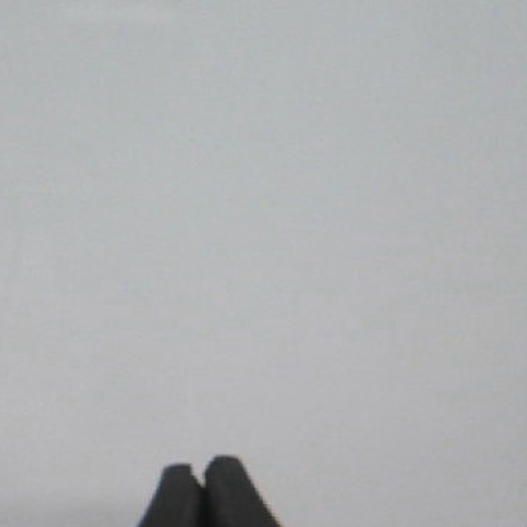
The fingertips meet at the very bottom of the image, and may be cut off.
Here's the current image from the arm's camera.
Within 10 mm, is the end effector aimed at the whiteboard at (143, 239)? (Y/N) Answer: N
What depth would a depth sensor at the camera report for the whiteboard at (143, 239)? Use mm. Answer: 298 mm
